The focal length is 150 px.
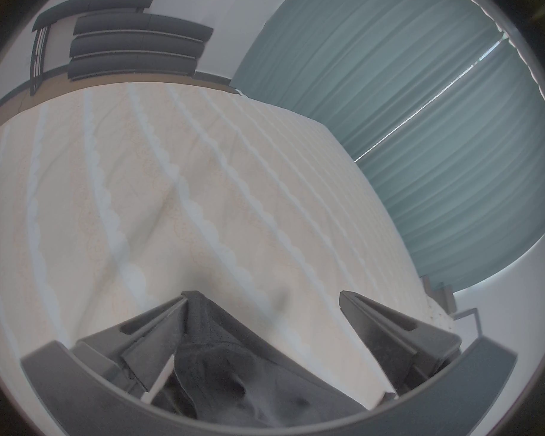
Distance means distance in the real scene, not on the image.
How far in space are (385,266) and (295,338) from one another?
41.0cm

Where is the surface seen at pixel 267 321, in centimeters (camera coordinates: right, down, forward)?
(-0.5, 10.0, 13.2)

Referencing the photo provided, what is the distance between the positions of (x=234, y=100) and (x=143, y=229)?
38.0cm

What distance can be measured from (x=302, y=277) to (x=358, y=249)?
0.670 feet

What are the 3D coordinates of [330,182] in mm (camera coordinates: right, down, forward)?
(157, -97, 399)

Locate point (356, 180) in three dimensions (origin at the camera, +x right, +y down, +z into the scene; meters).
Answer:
(0.386, -0.172, 0.646)

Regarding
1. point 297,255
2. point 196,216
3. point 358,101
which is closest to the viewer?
point 196,216

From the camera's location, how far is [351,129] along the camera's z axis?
42.08 inches

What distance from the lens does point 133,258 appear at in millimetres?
91

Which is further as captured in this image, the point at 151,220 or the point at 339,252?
the point at 339,252

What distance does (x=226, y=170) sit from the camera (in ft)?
0.636

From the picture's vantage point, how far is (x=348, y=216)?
0.362 m

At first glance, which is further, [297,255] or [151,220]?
[297,255]

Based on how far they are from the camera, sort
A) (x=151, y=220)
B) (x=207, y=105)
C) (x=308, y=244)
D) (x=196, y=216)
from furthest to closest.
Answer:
(x=207, y=105) > (x=308, y=244) > (x=196, y=216) > (x=151, y=220)

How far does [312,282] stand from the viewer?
190 mm

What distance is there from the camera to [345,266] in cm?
25.6

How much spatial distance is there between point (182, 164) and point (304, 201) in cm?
19.7

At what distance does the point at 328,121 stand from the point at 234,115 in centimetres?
120.2

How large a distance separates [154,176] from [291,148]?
1.019 ft

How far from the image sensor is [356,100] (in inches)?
37.27

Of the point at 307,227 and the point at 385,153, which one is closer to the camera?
the point at 307,227

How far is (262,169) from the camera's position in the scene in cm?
24.3

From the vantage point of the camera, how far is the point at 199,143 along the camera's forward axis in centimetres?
18.8
